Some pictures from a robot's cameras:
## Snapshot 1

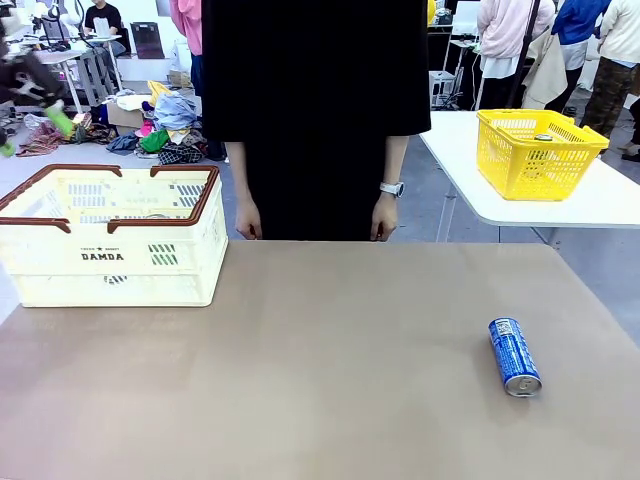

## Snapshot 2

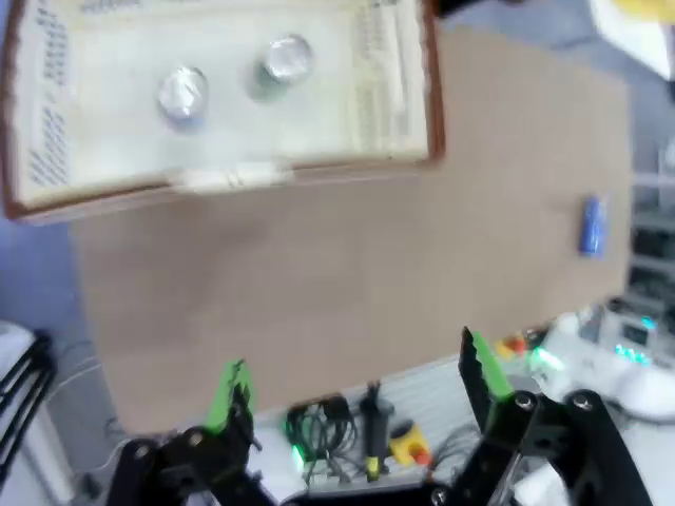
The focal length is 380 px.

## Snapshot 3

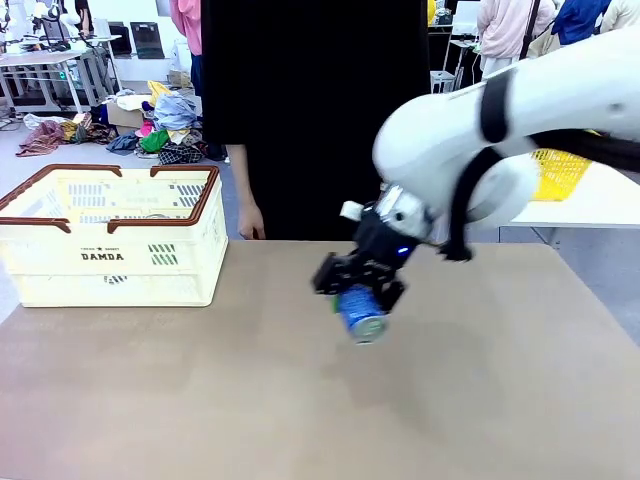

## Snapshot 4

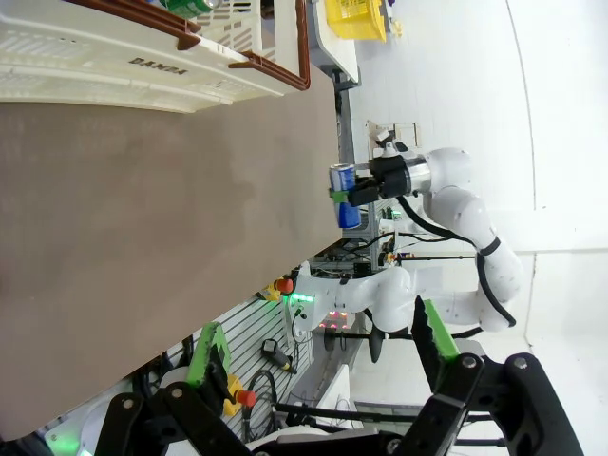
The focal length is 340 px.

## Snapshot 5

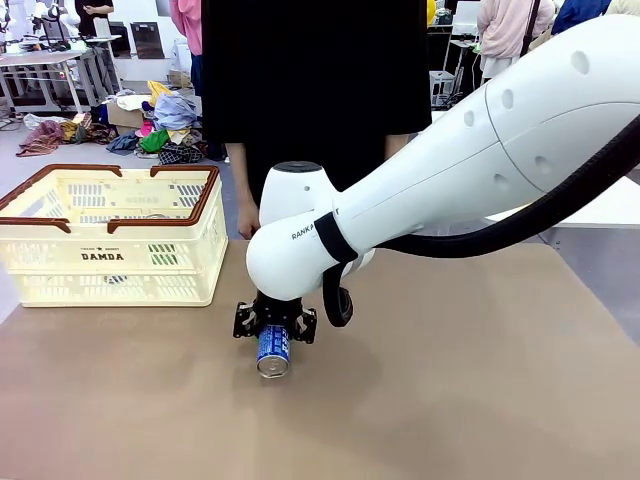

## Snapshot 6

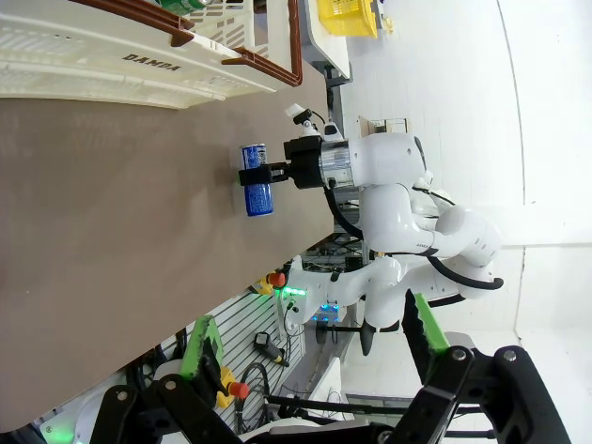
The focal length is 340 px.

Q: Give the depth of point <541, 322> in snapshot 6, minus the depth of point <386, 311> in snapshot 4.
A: 2.759 m
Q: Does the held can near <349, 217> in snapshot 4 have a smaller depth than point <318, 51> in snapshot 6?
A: yes
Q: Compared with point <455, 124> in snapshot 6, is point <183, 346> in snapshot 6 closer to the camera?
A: yes
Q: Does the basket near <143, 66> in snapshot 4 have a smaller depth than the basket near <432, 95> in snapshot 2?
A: yes
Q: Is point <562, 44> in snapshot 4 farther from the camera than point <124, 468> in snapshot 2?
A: yes
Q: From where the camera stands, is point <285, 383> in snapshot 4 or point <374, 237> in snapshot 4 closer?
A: point <285, 383> in snapshot 4
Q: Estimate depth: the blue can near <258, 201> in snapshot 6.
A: 0.632 m
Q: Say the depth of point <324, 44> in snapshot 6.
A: 1.399 m
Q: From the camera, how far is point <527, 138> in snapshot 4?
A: 3.580 m
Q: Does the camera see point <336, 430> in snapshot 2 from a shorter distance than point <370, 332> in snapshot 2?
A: no
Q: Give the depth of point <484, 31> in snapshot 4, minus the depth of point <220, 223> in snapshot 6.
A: 2.879 m
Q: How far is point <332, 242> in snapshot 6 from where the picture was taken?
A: 3.348 m
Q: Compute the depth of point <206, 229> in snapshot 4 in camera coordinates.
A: 0.554 m
